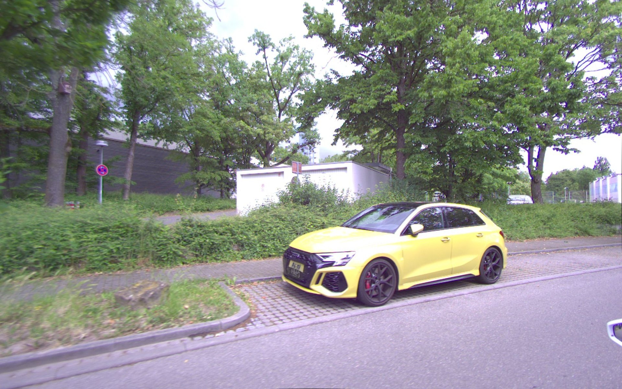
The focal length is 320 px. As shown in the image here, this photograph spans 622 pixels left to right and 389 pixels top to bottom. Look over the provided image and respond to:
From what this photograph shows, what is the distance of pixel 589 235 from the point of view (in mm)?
12738

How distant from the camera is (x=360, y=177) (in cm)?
1563

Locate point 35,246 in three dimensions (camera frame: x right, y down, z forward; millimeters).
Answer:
(-4996, 850, 5726)

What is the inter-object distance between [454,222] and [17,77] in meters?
6.92

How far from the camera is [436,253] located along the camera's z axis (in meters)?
5.07

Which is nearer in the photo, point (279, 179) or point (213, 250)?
point (213, 250)

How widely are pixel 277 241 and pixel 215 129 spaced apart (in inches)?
668

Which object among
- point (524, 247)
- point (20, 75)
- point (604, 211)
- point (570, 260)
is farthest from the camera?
point (604, 211)

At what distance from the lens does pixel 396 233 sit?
4.70 metres

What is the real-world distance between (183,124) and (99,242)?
15.1 m

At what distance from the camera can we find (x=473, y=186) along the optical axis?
20.5 m

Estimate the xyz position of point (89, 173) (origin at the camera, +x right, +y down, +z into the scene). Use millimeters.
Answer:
(-13693, -1345, 19476)

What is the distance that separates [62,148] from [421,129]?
1225 cm

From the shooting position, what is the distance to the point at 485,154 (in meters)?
13.6

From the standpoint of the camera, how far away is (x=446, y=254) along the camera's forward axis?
203 inches

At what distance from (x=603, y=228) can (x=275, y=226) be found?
1515 centimetres

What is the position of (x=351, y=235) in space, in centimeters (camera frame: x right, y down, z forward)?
(54, 53, 453)

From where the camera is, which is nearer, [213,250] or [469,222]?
[469,222]

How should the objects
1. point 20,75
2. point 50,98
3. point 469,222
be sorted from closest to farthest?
point 20,75 → point 469,222 → point 50,98

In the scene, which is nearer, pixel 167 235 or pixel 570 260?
pixel 167 235

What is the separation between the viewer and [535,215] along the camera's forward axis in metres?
13.7

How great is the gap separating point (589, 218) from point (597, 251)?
686 centimetres

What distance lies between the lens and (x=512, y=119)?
10783 millimetres
